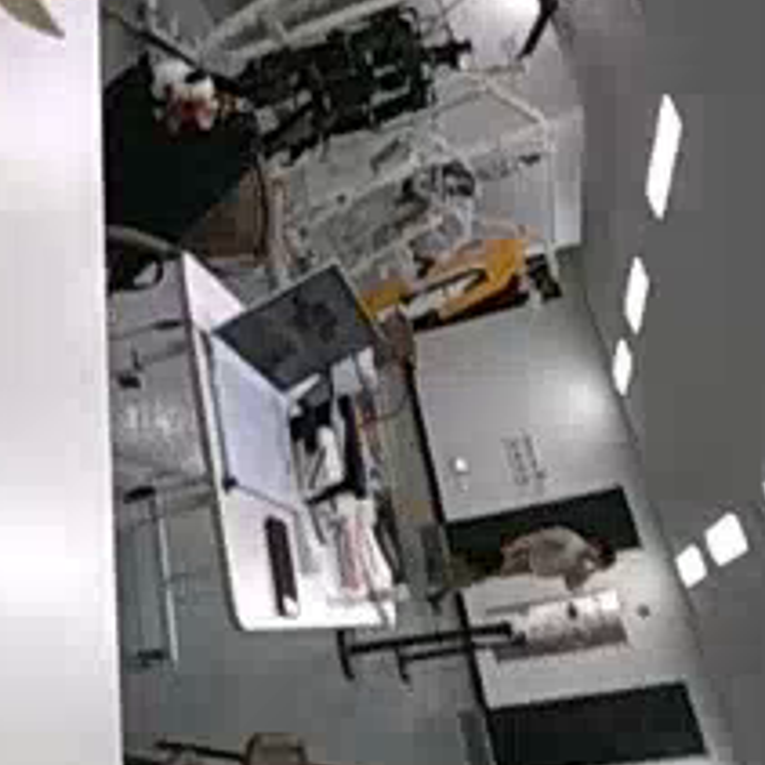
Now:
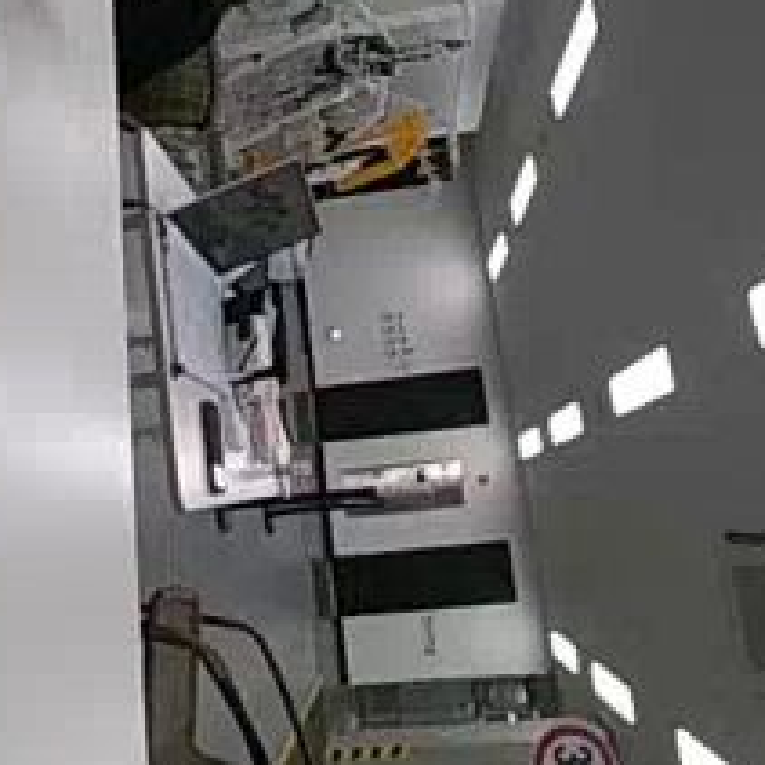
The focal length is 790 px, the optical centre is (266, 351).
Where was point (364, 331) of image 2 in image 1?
[490, 459]
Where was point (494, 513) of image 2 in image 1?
[663, 650]
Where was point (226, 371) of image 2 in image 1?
[298, 489]
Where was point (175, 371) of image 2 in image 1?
[228, 486]
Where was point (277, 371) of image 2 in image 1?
[351, 485]
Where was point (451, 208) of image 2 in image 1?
[565, 325]
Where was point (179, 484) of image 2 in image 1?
[235, 603]
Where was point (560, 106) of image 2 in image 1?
[658, 206]
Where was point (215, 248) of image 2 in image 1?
[275, 365]
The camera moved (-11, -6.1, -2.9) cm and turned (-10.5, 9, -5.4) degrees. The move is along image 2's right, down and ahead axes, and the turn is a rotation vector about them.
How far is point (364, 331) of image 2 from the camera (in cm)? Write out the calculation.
In image 1: (490, 459)
Lens distortion: small
With the camera's turn undone = (490, 459) rotated by (10.5, -9, 5.4) degrees = (355, 326)
Disparity in x = 355 - 364 = -9 px, too small to triangulate
Estimated depth: about 835.2 cm
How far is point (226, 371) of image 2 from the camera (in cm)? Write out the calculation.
In image 1: (298, 489)
Lens distortion: small
With the camera's turn undone = (298, 489) rotated by (10.5, -9, 5.4) degrees = (167, 340)
Disparity in x = 167 - 226 = -59 px
Pixels from centre = 167 - 266 = -99 px
Depth = (focal length * move right - pixels from centre * move ahead) / disparity = (790 * (-11) - (-99) * (-2.9)) / (-59) = (-8690 - 287.1) / (-59) = -8977.1 / (-59) = 152.2 cm
